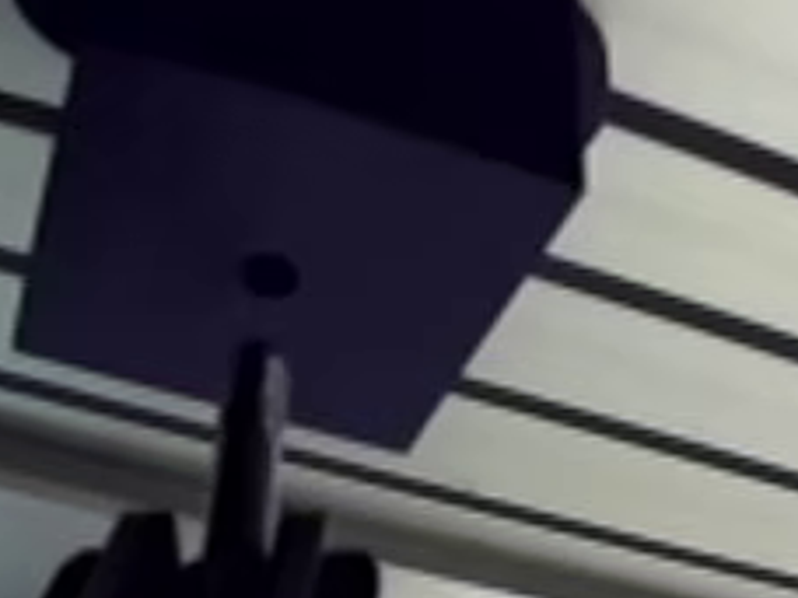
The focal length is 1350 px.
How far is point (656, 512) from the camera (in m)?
0.391
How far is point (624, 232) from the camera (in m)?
0.295
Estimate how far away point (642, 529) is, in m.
0.398
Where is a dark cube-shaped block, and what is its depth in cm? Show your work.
Pixel: (302, 5)
Edge pixels: (76, 68), (574, 196)
Size in pixels = sqrt((574 - 76)^2 + (196 - 68)^2) = 514 px
Real size ≈ 7.3 cm
Depth = focal length * real size / size in pixels = 1350 * 7.3 / 514 = 19.2 cm
